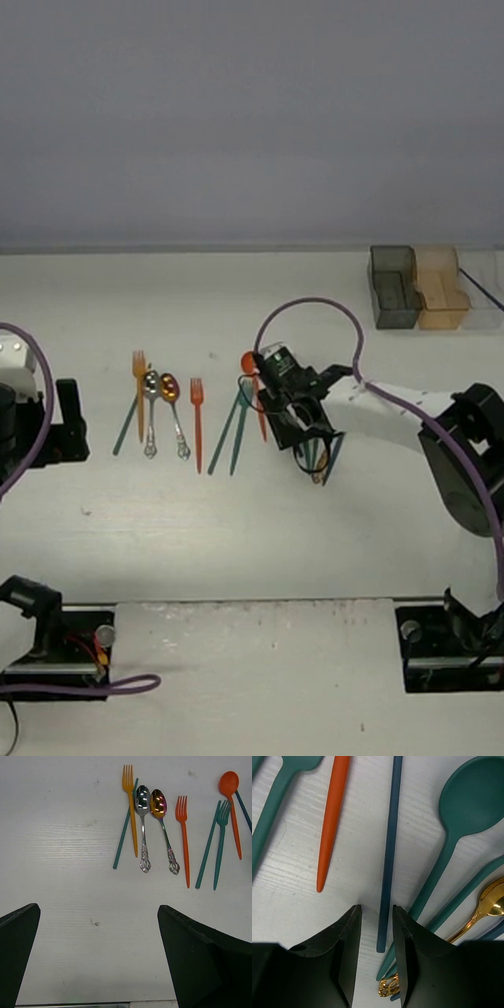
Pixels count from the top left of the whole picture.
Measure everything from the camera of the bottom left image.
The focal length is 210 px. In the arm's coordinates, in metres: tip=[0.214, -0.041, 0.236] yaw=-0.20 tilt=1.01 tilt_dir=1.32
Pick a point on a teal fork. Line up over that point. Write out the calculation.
Teal fork: pixel (221, 834)
Going straight down, the gripper lands at: (93, 910)
Gap right in the picture ≈ 0.248 m
Gap up in the picture ≈ 0.149 m
Picture right, in the arm's axes = (cos(yaw), sin(yaw)) = (cos(-0.20), sin(-0.20)) = (0.980, -0.199)
Picture up, in the arm's axes = (-sin(yaw), cos(yaw)) = (0.199, 0.980)
Move = gap right · picture right + gap up · picture up = 0.248 · (0.980, -0.199) + 0.149 · (0.199, 0.980) = (0.273, 0.097) m
Goal = tip + move = (0.214, -0.041) + (0.273, 0.097) = (0.487, 0.056) m
Length of the move = √(0.273² + 0.097²) = 0.290 m
Already lined up (within 0.02 m)? 0.290 ≥ 0.02, so no
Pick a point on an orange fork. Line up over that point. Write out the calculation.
Orange fork: pixel (130, 803)
Going straight down, the gripper lands at: (93, 910)
Gap right in the picture ≈ 0.068 m
Gap up in the picture ≈ 0.205 m
Picture right, in the arm's axes = (cos(yaw), sin(yaw)) = (cos(-0.20), sin(-0.20)) = (0.980, -0.199)
Picture up, in the arm's axes = (-sin(yaw), cos(yaw)) = (0.199, 0.980)
Move = gap right · picture right + gap up · picture up = 0.068 · (0.980, -0.199) + 0.205 · (0.199, 0.980) = (0.107, 0.187) m
Goal = tip + move = (0.214, -0.041) + (0.107, 0.187) = (0.321, 0.146) m
Length of the move = √(0.107² + 0.187²) = 0.215 m
Already lined up (within 0.02 m)? 0.215 ≥ 0.02, so no
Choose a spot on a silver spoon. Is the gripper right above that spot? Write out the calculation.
Silver spoon: pixel (143, 819)
Going straight down, the gripper lands at: (93, 910)
Gap right in the picture ≈ 0.094 m
Gap up in the picture ≈ 0.175 m
Picture right, in the arm's axes = (cos(yaw), sin(yaw)) = (cos(-0.20), sin(-0.20)) = (0.980, -0.199)
Picture up, in the arm's axes = (-sin(yaw), cos(yaw)) = (0.199, 0.980)
Move = gap right · picture right + gap up · picture up = 0.094 · (0.980, -0.199) + 0.175 · (0.199, 0.980) = (0.127, 0.153) m
Goal = tip + move = (0.214, -0.041) + (0.127, 0.153) = (0.341, 0.112) m
Length of the move = √(0.127² + 0.153²) = 0.199 m
Lined up (within 0.02 m)? 0.199 ≥ 0.02, so no
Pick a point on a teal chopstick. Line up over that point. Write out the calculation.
Teal chopstick: pixel (208, 845)
Going straight down, the gripper lands at: (93, 910)
Gap right in the picture ≈ 0.221 m
Gap up in the picture ≈ 0.127 m
Picture right, in the arm's axes = (cos(yaw), sin(yaw)) = (cos(-0.20), sin(-0.20)) = (0.980, -0.199)
Picture up, in the arm's axes = (-sin(yaw), cos(yaw)) = (0.199, 0.980)
Move = gap right · picture right + gap up · picture up = 0.221 · (0.980, -0.199) + 0.127 · (0.199, 0.980) = (0.242, 0.080) m
Goal = tip + move = (0.214, -0.041) + (0.242, 0.080) = (0.456, 0.039) m
Length of the move = √(0.242² + 0.080²) = 0.255 m
Already lined up (within 0.02 m)? 0.255 ≥ 0.02, so no
